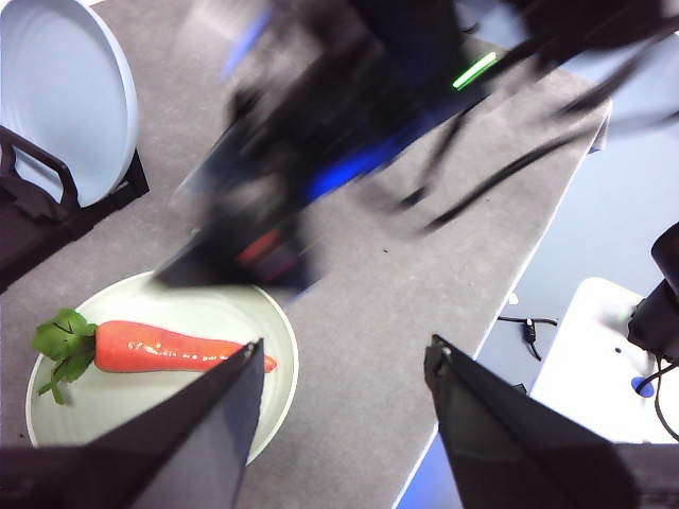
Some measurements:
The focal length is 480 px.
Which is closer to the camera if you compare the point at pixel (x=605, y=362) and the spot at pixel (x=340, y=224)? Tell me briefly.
That's the point at pixel (x=605, y=362).
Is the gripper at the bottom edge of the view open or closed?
Open
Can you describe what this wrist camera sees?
A toy carrot with a leafy green top lies on a pale round plate on a grey surface, and a light blue plate stands in a black rack at the upper left. A blurry dark robot arm or gripper with blue parts reaches in from the top. Two dark gripper fingers show at the bottom, and a white object and some black cables are off to the right.
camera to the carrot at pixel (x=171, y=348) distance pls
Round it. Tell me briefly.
Depth: 15 inches.
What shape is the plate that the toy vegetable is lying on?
Round
